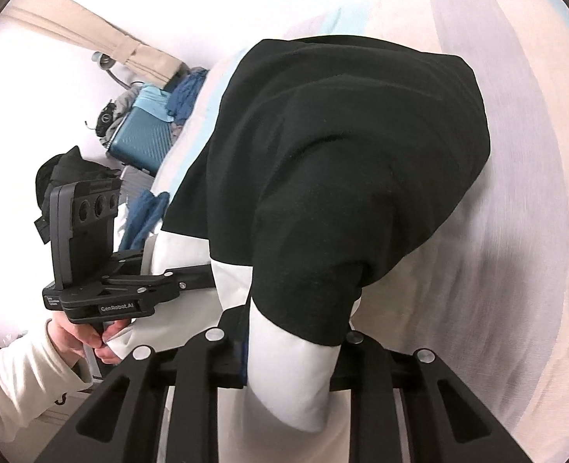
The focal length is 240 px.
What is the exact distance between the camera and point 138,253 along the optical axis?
0.171 meters

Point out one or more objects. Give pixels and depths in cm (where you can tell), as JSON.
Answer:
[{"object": "teal suitcase", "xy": [143, 137], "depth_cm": 85.0}, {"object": "bed sheet", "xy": [513, 250]}]

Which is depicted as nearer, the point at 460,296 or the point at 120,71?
the point at 460,296

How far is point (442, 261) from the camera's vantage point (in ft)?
0.551

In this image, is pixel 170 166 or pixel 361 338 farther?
pixel 170 166

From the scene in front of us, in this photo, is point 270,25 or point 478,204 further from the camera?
point 270,25

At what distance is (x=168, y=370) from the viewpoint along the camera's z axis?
63mm

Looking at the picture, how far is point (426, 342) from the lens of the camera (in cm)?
15.3

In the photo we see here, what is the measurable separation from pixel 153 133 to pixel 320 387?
1109 mm

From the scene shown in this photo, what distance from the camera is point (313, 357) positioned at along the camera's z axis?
0.066m

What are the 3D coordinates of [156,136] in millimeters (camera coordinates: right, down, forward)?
(-560, -414, 888)

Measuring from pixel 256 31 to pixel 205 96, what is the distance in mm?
311

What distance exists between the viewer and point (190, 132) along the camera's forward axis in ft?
2.478

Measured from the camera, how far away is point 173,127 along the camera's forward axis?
36.18 inches

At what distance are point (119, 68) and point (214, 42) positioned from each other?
0.603m

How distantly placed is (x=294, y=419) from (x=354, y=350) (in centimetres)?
3.3

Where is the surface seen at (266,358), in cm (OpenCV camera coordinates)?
(-0.6, 4.0, 6.8)

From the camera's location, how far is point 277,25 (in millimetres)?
554
